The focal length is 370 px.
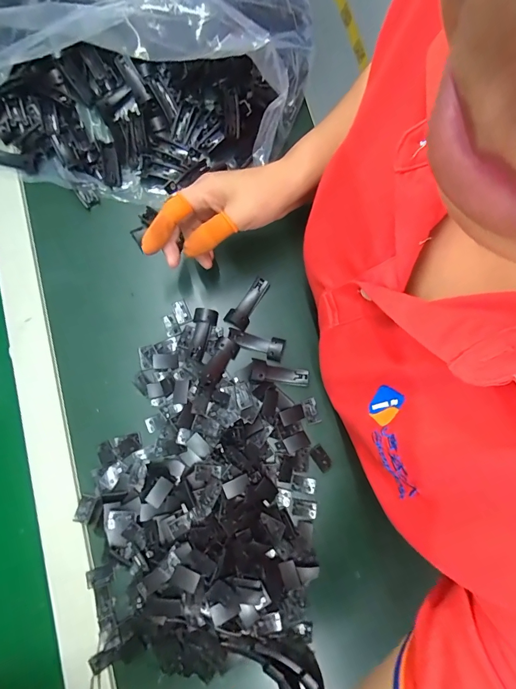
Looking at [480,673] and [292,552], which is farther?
[292,552]

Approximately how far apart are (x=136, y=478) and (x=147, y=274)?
8.89 inches

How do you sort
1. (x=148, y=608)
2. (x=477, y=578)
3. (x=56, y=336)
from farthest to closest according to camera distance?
(x=56, y=336)
(x=148, y=608)
(x=477, y=578)

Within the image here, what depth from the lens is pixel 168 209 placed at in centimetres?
33.1

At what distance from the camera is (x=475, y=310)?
18.7 centimetres

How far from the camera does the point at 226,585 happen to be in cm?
33.5

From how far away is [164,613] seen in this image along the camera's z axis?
0.33 meters

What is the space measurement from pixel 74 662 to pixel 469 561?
378 millimetres

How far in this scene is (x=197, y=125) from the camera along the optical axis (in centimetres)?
43.4

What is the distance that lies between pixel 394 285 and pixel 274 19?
40.1 centimetres

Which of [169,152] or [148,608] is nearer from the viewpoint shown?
[148,608]

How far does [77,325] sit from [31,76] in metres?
0.28

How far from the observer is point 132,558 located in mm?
346

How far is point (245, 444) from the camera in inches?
14.63

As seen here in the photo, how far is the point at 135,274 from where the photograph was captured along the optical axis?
0.43m

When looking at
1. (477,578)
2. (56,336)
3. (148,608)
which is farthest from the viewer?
(56,336)

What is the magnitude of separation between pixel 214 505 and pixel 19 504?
0.29 m

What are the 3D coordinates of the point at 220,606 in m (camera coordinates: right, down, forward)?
(-0.033, 0.233, 0.331)

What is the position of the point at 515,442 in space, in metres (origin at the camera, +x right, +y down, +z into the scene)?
(0.113, 0.043, 0.163)

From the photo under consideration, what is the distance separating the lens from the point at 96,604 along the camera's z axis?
347 millimetres

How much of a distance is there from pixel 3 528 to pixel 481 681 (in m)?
0.50

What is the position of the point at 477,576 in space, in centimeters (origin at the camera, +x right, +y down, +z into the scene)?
(9.3, 9.8, 15.8)

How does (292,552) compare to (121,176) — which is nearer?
(292,552)
